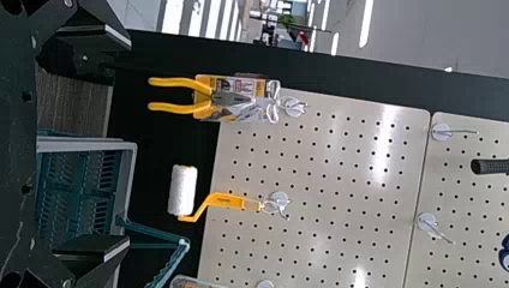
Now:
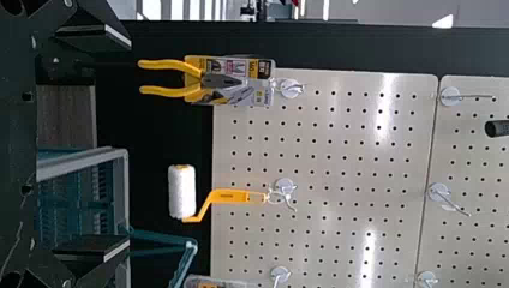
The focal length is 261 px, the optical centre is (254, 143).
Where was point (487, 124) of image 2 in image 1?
[473, 162]
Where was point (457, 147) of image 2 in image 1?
[446, 180]
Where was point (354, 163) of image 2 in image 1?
[348, 185]
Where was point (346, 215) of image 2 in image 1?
[336, 235]
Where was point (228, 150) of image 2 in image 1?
[230, 159]
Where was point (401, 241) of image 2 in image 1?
[388, 268]
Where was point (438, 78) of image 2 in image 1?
[430, 114]
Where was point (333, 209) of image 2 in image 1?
[324, 227]
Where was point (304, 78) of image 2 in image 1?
[307, 100]
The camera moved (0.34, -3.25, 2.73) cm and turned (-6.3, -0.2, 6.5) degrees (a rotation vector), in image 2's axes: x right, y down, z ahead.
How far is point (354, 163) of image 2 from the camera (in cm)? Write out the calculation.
Same point in image 1: (348, 185)
Lens distortion: small
Corrected for the turn = (348, 185) rotated by (6.3, 0.2, -6.5) degrees = (351, 145)
Shift in y = 145 − 163 = -18 px
Pixels from centre = 145 − 143 = 2 px
Depth = (focal length × move down − pixels from centre × move ahead) ÷ shift = (261 × (-3.25) − 2 × 2.73) ÷ (-18) = (-848.25 − 5.46) ÷ (-18) = -853.71 ÷ (-18) = 47.4 cm
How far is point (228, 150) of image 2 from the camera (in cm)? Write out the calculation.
Same point in image 1: (230, 159)
Lens distortion: small
Corrected for the turn = (230, 159) rotated by (6.3, 0.2, -6.5) degrees = (231, 133)
Shift in y = 133 − 150 = -17 px
Pixels from centre = 133 − 143 = -10 px
Depth = (focal length × move down − pixels from centre × move ahead) ÷ shift = (261 × (-3.25) − (-10) × 2.73) ÷ (-17) = (-848.25 − (-27.3)) ÷ (-17) = -820.95 ÷ (-17) = 48.3 cm
